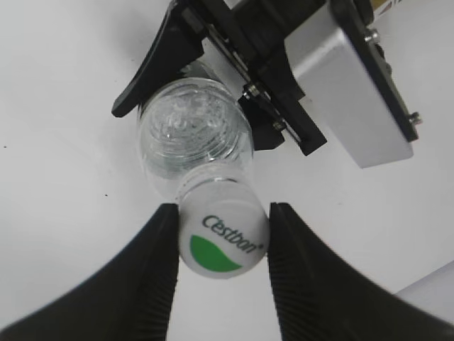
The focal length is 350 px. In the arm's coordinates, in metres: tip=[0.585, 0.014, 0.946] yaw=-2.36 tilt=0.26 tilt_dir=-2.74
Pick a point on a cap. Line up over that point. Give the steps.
Cap: pixel (223, 238)
Spot straight below the gripper: (225, 230)
Error right in the image: about -0.001 m
Error up in the image: about -0.001 m
Image right, in the arm's axes = (cos(yaw), sin(yaw)) = (cos(-2.36), sin(-2.36)) = (-0.710, -0.704)
Image up, in the arm's axes = (-sin(yaw), cos(yaw)) = (0.704, -0.710)
Move = error right * image right + error up * image up = -0.001 * (-0.710, -0.704) + (-0.001) * (0.704, -0.710) = (0.000, 0.001) m
New position = tip + move = (0.585, 0.014) + (0.000, 0.001) = (0.585, 0.015) m
Length of the move = sqrt(0.000^2 + 0.001^2) = 0.001 m
Lined up before moving (within 0.02 m)? 0.001 < 0.02, so yes
